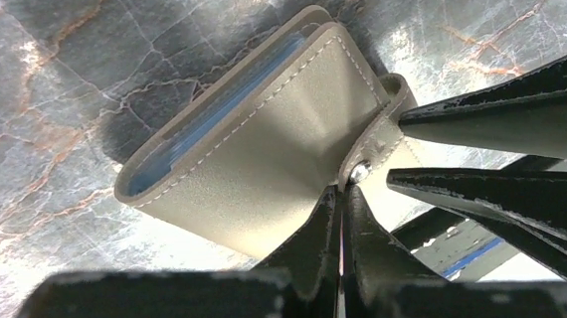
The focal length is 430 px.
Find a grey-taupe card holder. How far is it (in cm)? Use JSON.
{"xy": [292, 120], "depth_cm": 12.2}
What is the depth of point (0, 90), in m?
0.095
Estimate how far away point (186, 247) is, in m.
0.158
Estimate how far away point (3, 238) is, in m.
0.118
